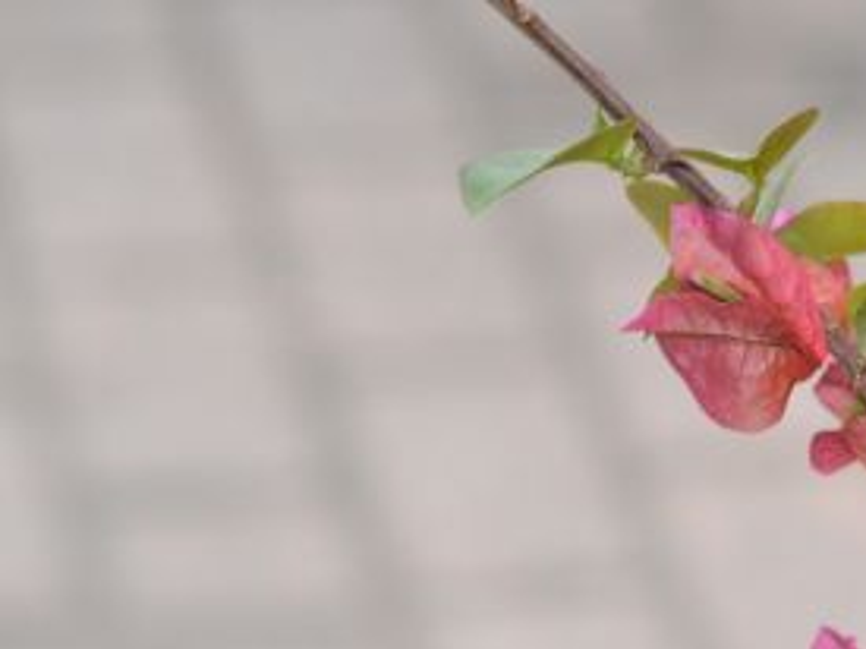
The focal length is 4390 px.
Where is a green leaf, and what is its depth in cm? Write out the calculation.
Location: (543, 159)
Endpoints: (461, 190), (631, 137)
Apparent span = √((631 - 461)² + (190 - 137)²) = 178 px
Physical span ≈ 2.9 cm
Distance from the camera = focal length × physical span / apparent span = 4390 × 2.9 / 178 = 71.5 cm
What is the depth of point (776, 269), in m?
0.70
